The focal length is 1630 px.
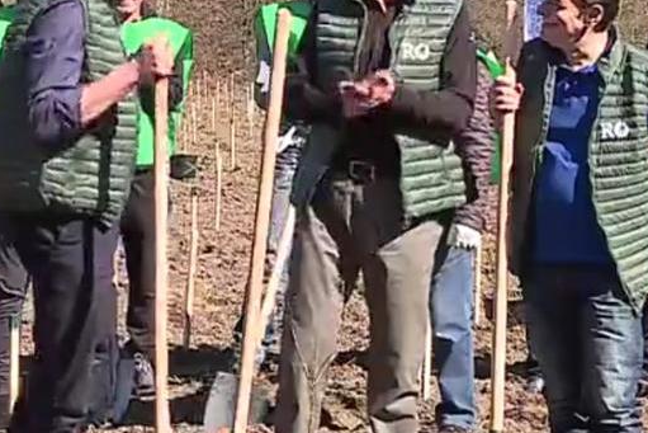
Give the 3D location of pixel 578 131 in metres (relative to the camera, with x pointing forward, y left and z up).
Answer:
(4.57, -0.72, 0.24)

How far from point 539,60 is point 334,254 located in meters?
0.82

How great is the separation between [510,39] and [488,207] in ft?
8.81

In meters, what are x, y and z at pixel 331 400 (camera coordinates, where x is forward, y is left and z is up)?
(6.69, -0.03, -0.75)

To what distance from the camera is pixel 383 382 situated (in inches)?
188

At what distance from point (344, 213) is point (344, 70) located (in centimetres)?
41

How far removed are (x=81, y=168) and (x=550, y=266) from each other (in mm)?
1345

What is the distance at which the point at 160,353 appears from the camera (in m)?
4.16

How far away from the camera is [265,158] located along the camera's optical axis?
4432 mm

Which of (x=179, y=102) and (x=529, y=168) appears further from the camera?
(x=179, y=102)

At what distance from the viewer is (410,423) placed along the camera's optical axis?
483 cm

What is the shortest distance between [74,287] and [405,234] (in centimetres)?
95

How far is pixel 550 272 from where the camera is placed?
15.2 feet

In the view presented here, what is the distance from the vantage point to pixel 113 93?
4258 millimetres

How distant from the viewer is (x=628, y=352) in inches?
181

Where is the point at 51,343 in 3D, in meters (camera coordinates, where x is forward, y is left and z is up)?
(4.50, 0.75, -0.35)

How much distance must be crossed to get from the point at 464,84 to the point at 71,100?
1155mm

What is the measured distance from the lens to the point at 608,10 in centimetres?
452

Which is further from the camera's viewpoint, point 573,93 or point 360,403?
point 360,403

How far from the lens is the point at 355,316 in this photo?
8.72m

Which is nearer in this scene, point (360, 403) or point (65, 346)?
point (65, 346)
